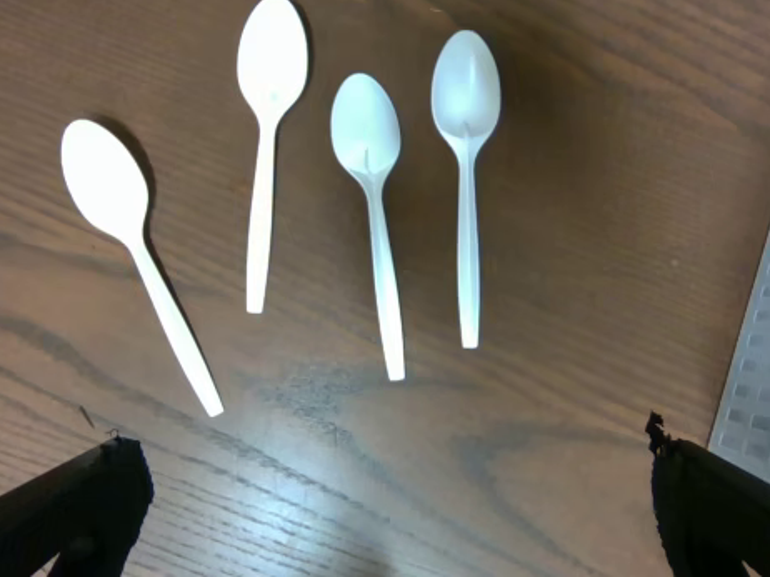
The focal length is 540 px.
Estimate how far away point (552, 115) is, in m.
0.300
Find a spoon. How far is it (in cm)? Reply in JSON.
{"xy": [102, 174], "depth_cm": 28.2}
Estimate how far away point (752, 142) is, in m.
0.303
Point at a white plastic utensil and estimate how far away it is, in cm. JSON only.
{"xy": [365, 132], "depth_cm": 29.1}
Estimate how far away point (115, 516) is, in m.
0.086
